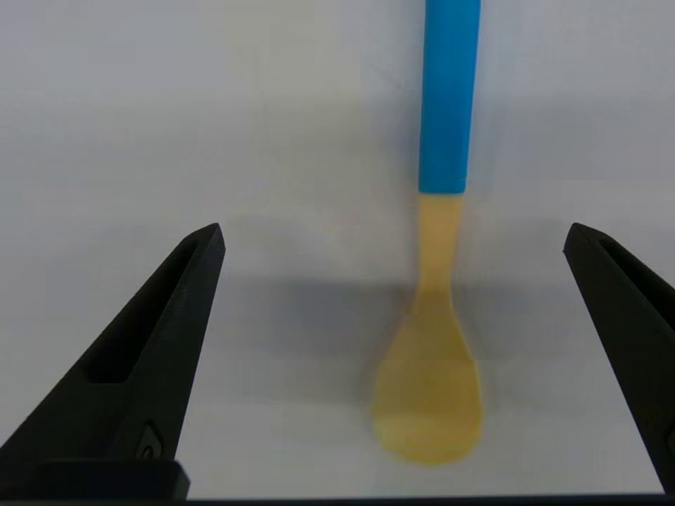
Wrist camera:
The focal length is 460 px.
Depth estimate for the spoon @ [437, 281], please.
15.4 centimeters
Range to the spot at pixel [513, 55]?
13.5 centimeters
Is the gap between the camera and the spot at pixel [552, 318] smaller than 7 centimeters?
No
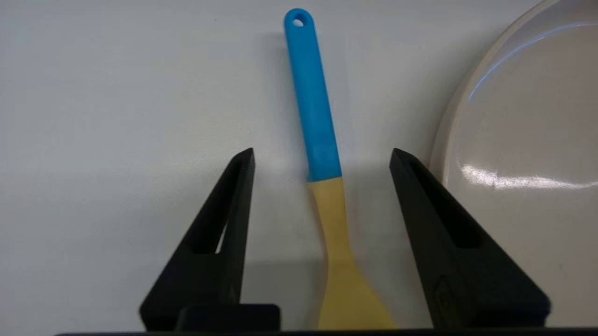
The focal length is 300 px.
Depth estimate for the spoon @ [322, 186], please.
13.8 centimeters
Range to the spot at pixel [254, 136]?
15.1 centimeters
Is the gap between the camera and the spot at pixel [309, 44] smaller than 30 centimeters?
Yes
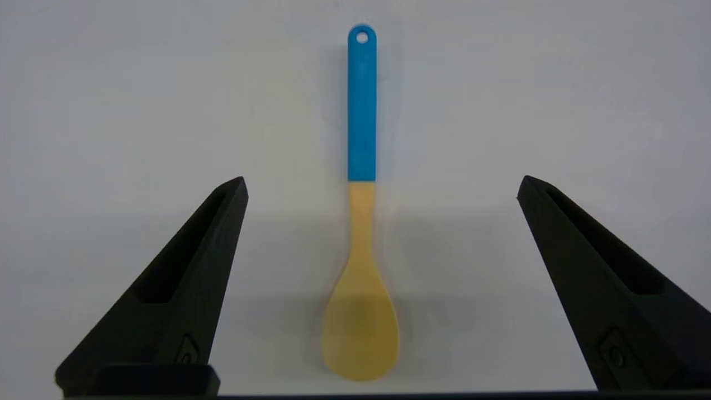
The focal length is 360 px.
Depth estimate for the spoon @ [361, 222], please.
19.1 centimeters
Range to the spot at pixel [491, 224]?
19.8 centimeters
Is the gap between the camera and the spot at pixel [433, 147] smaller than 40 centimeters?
Yes
